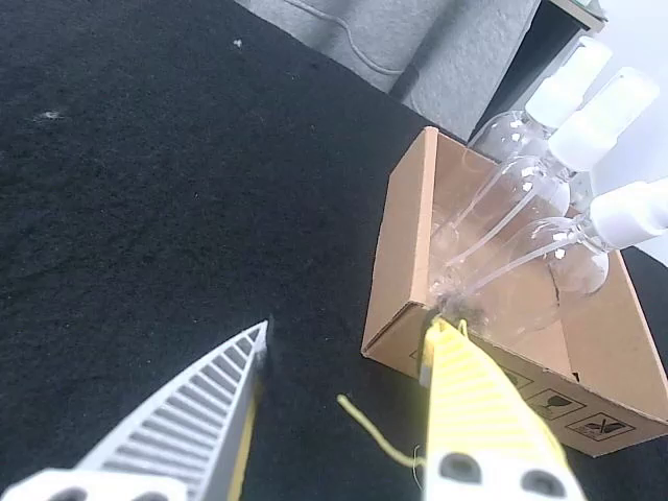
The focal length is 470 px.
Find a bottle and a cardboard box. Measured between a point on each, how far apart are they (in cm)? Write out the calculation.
Bottle: pixel (553, 265), depth: about 20.6 cm
Cardboard box: pixel (588, 373), depth: about 28.1 cm
Difference across the image: about 8.7 cm
Depth difference = 28.1 - 20.6 = 7.5 cm
Total distance = sqrt(difference across the image^2 + depth difference^2) = sqrt(8.7^2 + 7.5^2) = 11.5 cm
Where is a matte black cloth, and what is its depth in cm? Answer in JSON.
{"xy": [193, 177], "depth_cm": 25.1}
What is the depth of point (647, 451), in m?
0.279
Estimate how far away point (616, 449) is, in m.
0.247
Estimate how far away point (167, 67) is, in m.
0.293
